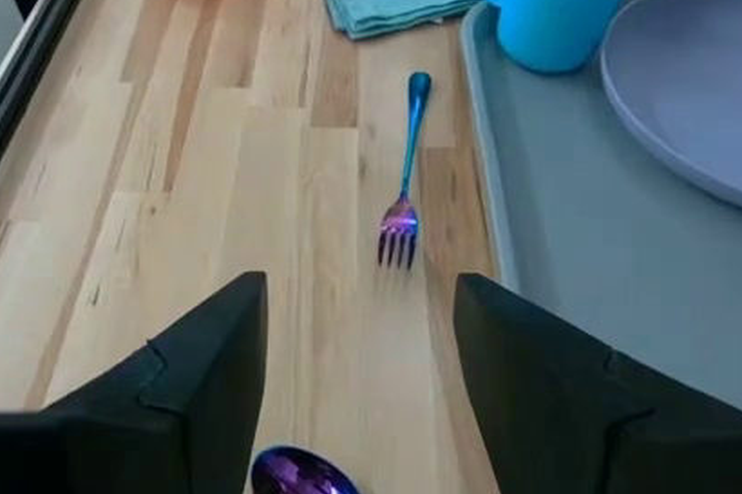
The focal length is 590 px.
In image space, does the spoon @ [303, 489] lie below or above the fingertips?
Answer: below
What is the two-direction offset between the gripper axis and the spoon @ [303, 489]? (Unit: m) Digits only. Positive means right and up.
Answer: [-0.017, -0.170]
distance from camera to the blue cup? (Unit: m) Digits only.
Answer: 0.432
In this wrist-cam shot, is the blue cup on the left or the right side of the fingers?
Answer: right
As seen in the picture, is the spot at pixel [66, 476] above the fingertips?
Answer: no
